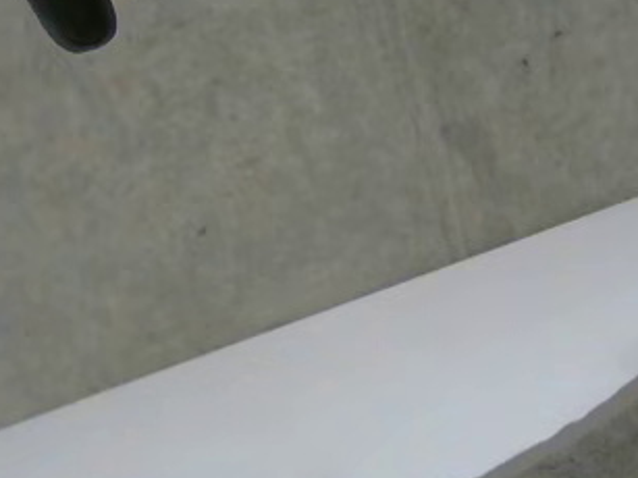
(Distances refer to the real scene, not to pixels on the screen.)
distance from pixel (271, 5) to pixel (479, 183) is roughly 235 millimetres
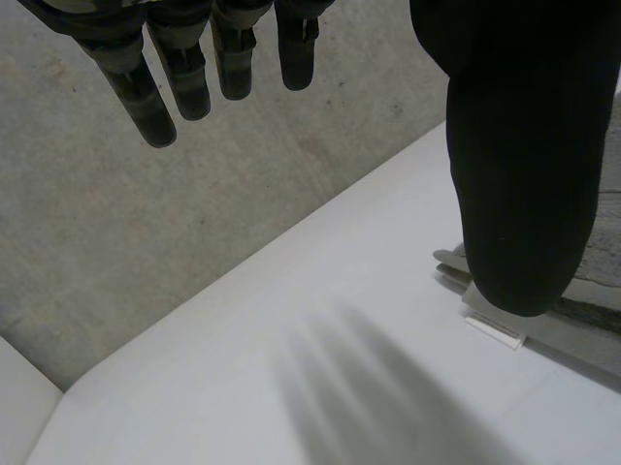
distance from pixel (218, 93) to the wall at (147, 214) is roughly 236 millimetres
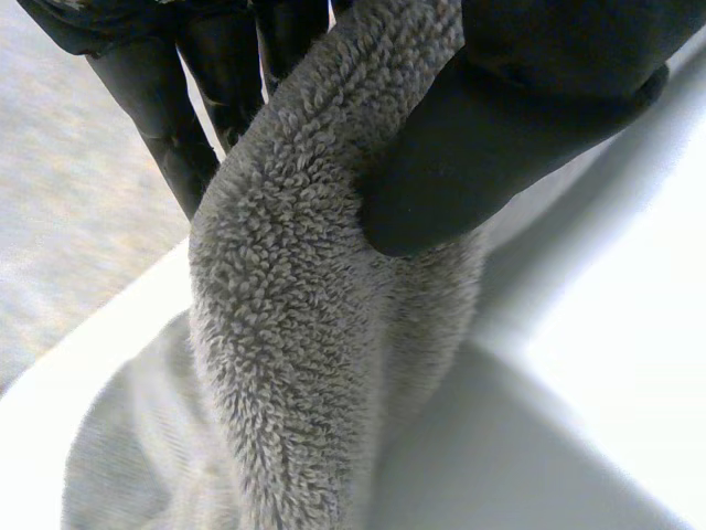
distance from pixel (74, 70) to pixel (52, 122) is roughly 72 millimetres
